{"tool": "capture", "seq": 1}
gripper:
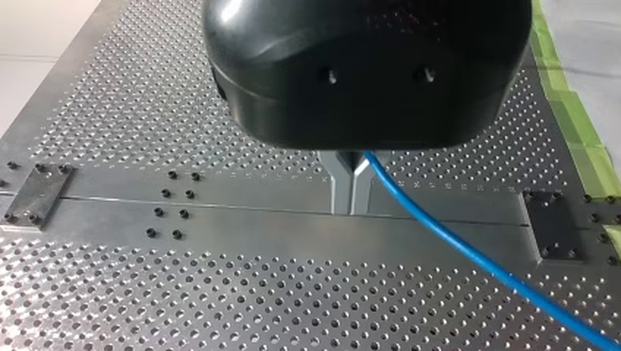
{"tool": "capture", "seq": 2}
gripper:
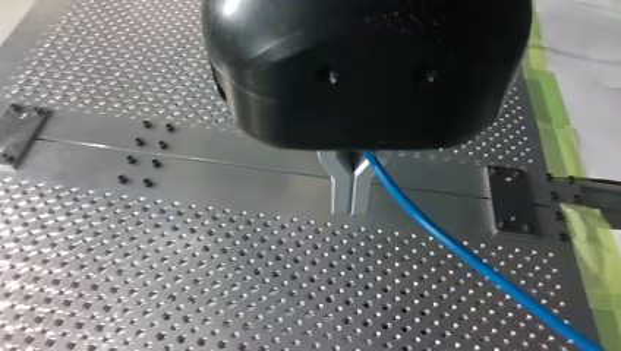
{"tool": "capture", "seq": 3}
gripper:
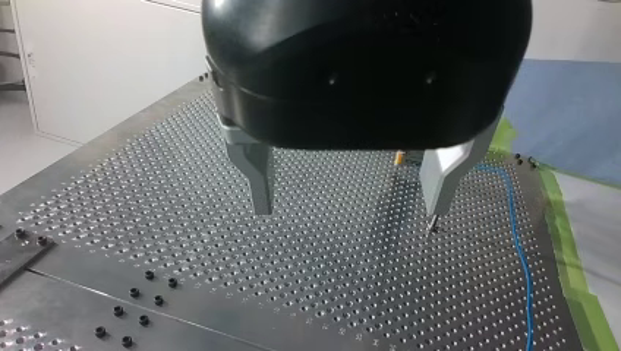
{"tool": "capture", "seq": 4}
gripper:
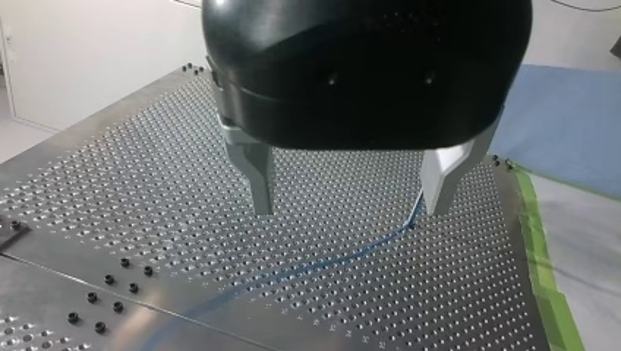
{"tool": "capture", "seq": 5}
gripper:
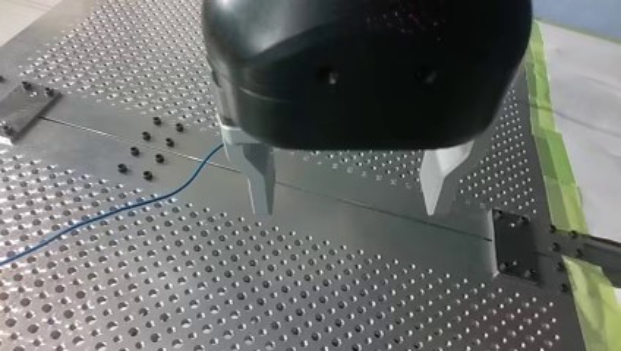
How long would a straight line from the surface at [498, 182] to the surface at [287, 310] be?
360 mm
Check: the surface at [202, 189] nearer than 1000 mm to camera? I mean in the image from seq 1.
Yes
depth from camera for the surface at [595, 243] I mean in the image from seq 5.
578 mm
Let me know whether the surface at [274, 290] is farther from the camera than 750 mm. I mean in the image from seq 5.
No
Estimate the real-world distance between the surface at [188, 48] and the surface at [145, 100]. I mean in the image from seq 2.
119 mm
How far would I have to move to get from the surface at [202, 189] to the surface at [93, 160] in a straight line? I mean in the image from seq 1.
160 mm
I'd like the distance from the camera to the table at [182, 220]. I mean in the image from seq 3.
630 mm
